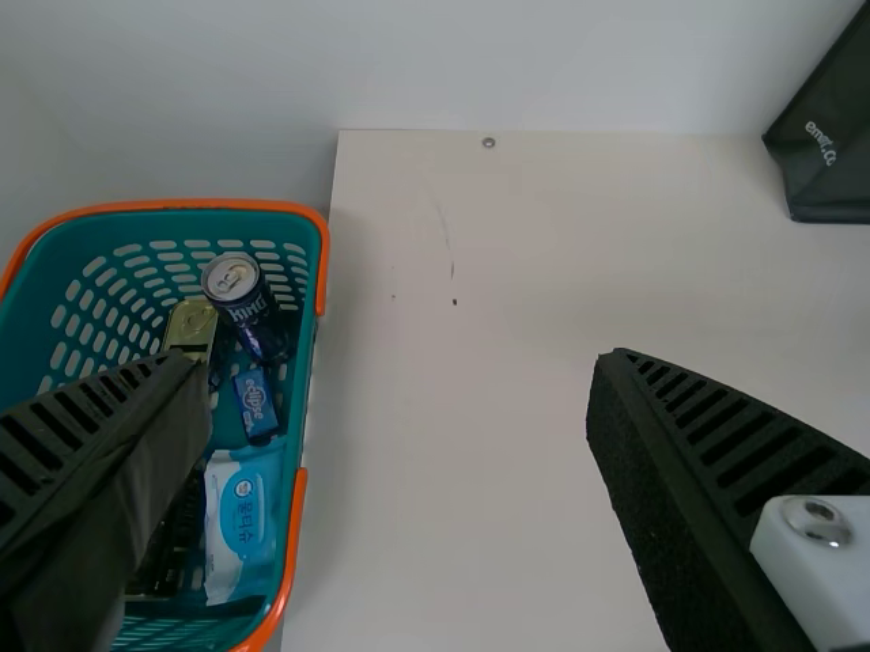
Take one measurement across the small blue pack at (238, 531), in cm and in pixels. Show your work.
Actual size ≈ 14.0 cm
Endpoints: (234, 600), (245, 447)
Size in pixels = √((245 - 234)² + (600 - 447)²) = 153 px
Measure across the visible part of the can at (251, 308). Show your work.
Actual size ≈ 5.0 cm
Endpoints: (225, 321), (273, 298)
Size in pixels = √((273 - 225)² + (321 - 298)²) = 53 px
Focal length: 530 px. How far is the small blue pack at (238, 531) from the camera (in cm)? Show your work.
Depth = focal length · actual size / size in pixels = 530 · 14.0 / 153 = 48.5 cm
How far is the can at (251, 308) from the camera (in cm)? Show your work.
Depth = focal length · actual size / size in pixels = 530 · 5.0 / 53 = 50.0 cm
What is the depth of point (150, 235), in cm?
51.9
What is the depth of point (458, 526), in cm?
41.3
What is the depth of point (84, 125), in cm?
58.1
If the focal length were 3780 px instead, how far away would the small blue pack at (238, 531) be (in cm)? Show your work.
Depth = focal length · actual size / size in pixels = 3780 · 14.0 / 153 = 345.9 cm
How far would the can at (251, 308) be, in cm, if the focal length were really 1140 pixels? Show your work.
Depth = focal length · actual size / size in pixels = 1140 · 5.0 / 53 = 107.5 cm
